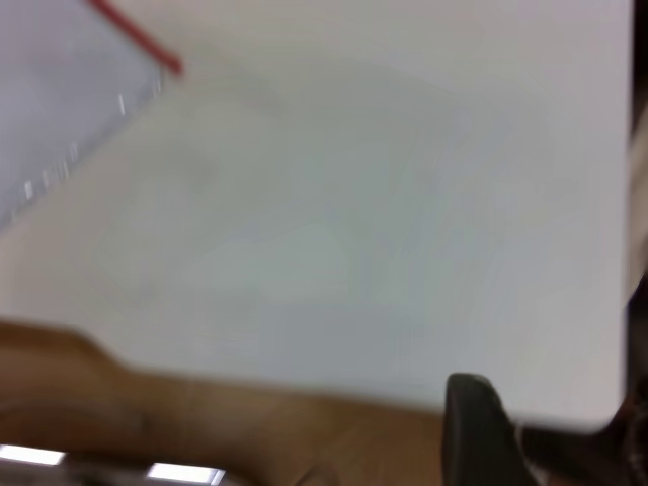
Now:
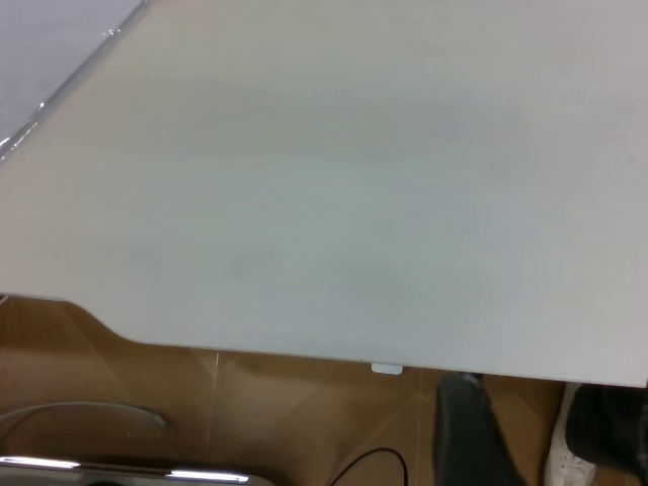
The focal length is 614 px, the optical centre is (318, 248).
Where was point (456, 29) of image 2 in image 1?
[430, 103]
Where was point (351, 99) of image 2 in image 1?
[336, 160]
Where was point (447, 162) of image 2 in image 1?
[416, 219]
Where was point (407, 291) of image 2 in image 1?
[376, 330]
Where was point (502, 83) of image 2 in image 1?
[467, 152]
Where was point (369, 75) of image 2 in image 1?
[352, 139]
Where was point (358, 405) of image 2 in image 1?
[330, 410]
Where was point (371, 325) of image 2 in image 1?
[343, 359]
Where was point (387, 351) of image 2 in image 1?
[355, 382]
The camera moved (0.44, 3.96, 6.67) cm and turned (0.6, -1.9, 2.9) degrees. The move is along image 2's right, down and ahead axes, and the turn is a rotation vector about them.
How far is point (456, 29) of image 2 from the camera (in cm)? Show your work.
Match in image 1: (430, 103)
Lens distortion: small
Corrected for the turn = (430, 103) rotated by (-0.6, 1.9, -2.9) degrees = (443, 103)
Parallax in y = 103 - 29 = 74 px
Pixels from centre = 103 - 248 = -145 px
Depth = (focal length · move down - pixels from centre · move ahead) / parallax = (614 · 3.96 - (-145) · 6.67) / 74 = (2431.44 - (-967.15)) / 74 = 3398.59 / 74 = 45.9 cm
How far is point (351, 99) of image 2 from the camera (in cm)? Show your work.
Match in image 1: (336, 160)
Lens distortion: small
Corrected for the turn = (336, 160) rotated by (-0.6, 1.9, -2.9) degrees = (352, 165)
Parallax in y = 165 - 99 = 66 px
Pixels from centre = 165 - 248 = -83 px
Depth = (focal length · move down - pixels from centre · move ahead) / parallax = (614 · 3.96 - (-83) · 6.67) / 66 = (2431.44 - (-553.61)) / 66 = 2985.05 / 66 = 45.2 cm
